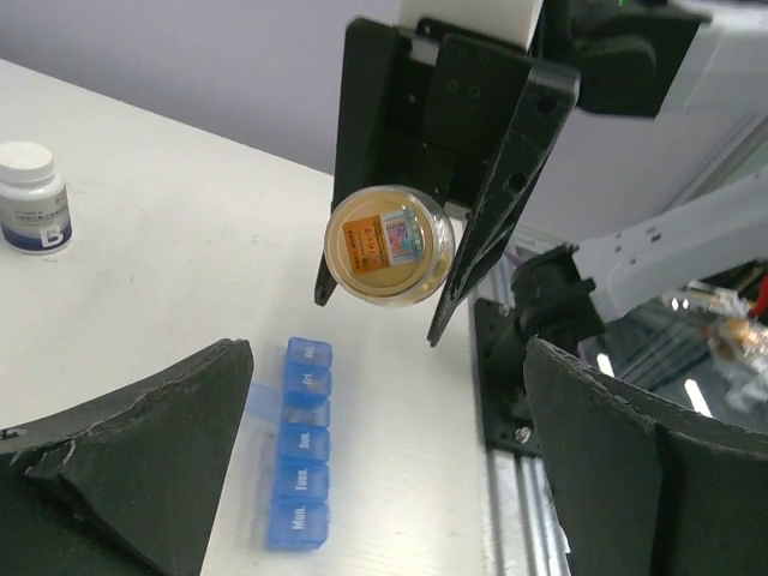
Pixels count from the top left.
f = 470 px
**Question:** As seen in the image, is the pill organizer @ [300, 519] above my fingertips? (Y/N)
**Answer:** N.

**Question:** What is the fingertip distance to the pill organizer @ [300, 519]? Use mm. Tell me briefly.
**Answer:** Estimated at 219 mm.

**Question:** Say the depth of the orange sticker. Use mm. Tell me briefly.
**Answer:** 159 mm or so.

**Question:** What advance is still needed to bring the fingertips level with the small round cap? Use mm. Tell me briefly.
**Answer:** The small round cap: 226 mm.

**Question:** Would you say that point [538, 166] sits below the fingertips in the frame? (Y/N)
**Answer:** N.

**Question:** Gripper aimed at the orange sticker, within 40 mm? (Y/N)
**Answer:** Y.

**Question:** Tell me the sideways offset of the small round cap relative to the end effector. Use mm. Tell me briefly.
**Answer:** 284 mm left.

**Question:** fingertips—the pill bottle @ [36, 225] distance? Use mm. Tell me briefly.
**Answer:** About 385 mm from the pill bottle @ [36, 225].

